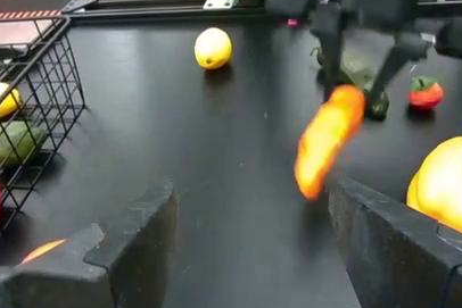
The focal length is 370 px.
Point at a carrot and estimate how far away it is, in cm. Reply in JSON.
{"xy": [326, 142], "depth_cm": 28.5}
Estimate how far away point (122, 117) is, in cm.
48.0
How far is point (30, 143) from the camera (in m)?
0.422
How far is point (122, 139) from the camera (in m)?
0.451
